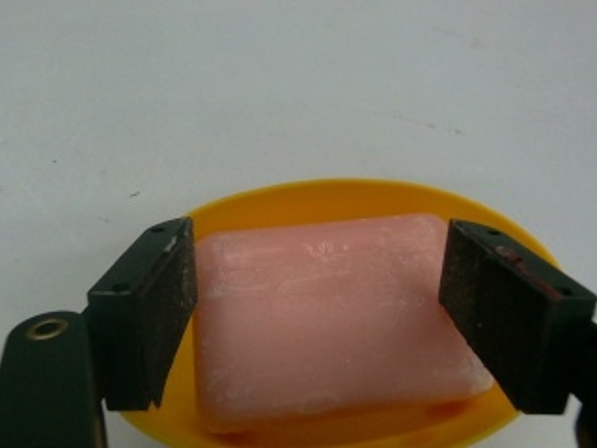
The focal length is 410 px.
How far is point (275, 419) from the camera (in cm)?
8.3
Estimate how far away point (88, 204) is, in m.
0.180
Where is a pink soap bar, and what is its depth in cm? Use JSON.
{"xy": [327, 335], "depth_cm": 8.9}
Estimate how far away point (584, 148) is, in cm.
20.4
